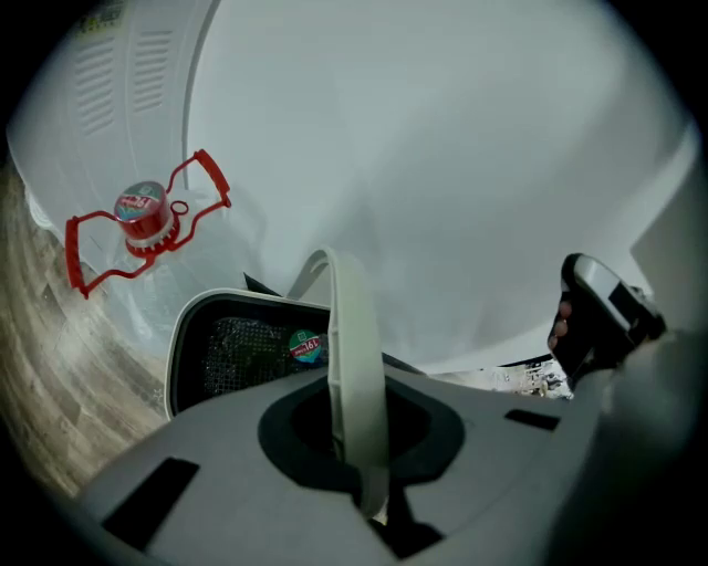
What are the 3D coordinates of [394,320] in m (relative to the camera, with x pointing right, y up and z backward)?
(0.112, -0.104, -0.459)

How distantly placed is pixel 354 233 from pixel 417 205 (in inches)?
4.44

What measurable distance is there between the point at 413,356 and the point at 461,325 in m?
0.318

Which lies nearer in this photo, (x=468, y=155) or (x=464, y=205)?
(x=468, y=155)

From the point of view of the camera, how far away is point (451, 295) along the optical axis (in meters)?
0.328

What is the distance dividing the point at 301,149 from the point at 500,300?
0.461 meters

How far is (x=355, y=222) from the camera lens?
261mm

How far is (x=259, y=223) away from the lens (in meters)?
0.311

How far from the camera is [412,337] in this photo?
0.519m

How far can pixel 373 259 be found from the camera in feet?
1.022

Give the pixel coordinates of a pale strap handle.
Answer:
(352, 333)

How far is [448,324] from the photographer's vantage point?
412 mm

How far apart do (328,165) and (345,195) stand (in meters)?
0.049

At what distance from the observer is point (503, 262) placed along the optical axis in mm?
231

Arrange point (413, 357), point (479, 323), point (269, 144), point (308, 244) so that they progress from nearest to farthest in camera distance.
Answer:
point (269, 144)
point (308, 244)
point (479, 323)
point (413, 357)

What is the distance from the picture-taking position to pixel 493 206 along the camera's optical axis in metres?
0.176

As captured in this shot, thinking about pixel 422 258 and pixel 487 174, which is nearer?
pixel 487 174

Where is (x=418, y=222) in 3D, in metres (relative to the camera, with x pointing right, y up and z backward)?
(0.096, 0.091, -0.233)
